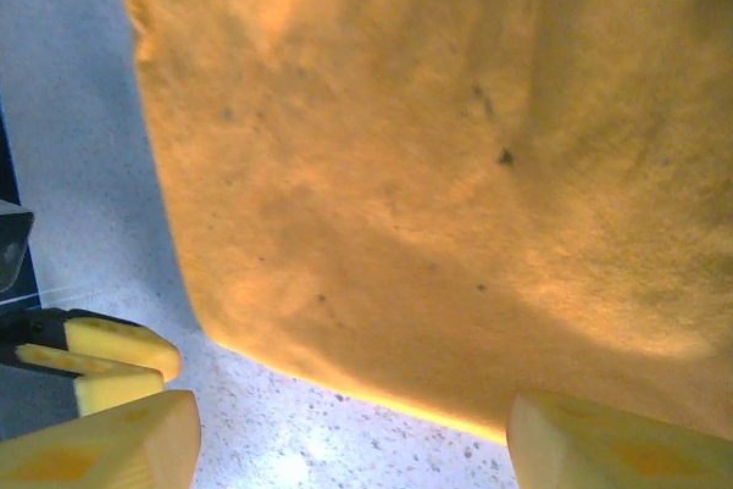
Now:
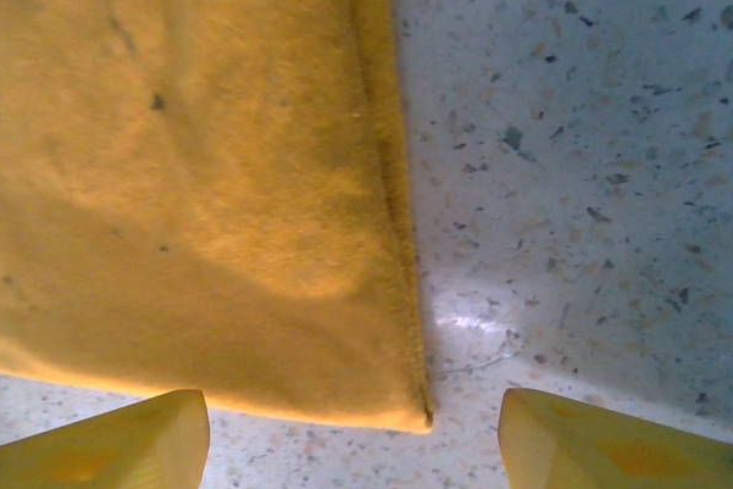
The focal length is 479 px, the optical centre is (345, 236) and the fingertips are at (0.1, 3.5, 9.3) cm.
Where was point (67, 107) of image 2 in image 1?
[413, 159]
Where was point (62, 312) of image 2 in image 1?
[366, 332]
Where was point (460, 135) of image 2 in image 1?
out of view
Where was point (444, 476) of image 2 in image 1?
out of view
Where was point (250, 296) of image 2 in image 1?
[569, 343]
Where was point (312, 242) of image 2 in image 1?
[665, 297]
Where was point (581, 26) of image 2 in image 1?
out of view
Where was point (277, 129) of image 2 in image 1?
[650, 186]
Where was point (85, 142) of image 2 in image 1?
[423, 188]
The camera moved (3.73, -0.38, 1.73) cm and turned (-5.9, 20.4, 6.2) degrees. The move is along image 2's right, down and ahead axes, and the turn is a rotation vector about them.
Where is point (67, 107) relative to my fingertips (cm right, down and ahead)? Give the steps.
Match in image 1: (413, 159)
Lens distortion: small
With the camera's turn undone = (413, 159) rotated by (5.9, -20.4, -6.2) degrees = (228, 107)
Disparity in x = 228 - 67 = 161 px
Pixels from centre = 228 - 345 = -117 px
Depth = (focal length × move right - pixels from centre × move ahead) / disparity = (479 × 3.73 - (-117) × 1.73) / 161 = (1786.67 - (-202.41)) / 161 = 1989.08 / 161 = 12.4 cm
Right of the camera = (x - centre x) × depth / focal length = (67 - 345) × 12.4 / 479 = -7.2 cm
Down from the camera = (y - centre y) × depth / focal length = (107 - 236) × 12.4 / 479 = -3.3 cm
From the fingertips = (right, down, depth) - fingertips = (-7.2, -3.3, 12.4) - (0.1, 3.5, 9.3) = (-7.3, -6.8, 3.1) cm
Between the fingers? no
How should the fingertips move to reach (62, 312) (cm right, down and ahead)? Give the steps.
Match in image 1: (366, 332)
Lens distortion: small
With the camera's turn undone = (366, 332) rotated by (5.9, -20.4, -6.2) degrees = (200, 291)
Disparity in x = 200 - 62 = 138 px
Pixels from centre = 200 - 345 = -145 px
Depth = (focal length × move right - pixels from centre × move ahead) / disparity = (479 × 3.73 - (-145) × 1.73) / 138 = (1786.67 - (-250.85)) / 138 = 2037.52 / 138 = 14.8 cm
Right of the camera = (x - centre x) × depth / focal length = (62 - 345) × 14.8 / 479 = -8.7 cm
Down from the camera = (y - centre y) × depth / focal length = (312 - 236) × 14.8 / 479 = 2.3 cm
From the fingertips = (right, down, depth) - fingertips = (-8.7, 2.3, 14.8) - (0.1, 3.5, 9.3) = (-8.8, -1.2, 5.5) cm
Between the fingers? no
